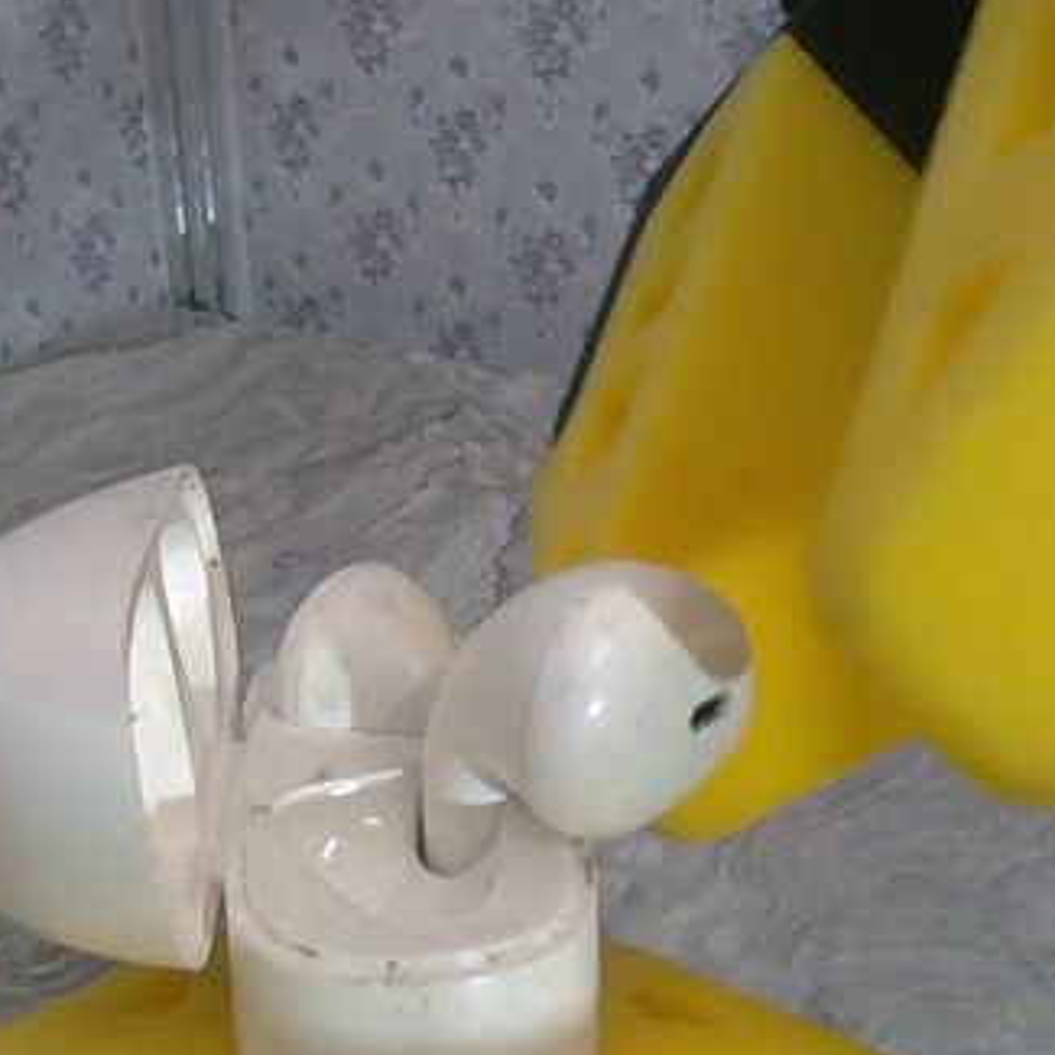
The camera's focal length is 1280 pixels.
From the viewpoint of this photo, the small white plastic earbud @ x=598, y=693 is 63mm away.
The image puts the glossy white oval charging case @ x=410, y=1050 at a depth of 61mm.
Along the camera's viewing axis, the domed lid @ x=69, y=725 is 61mm out.
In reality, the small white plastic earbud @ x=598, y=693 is 19mm wide.
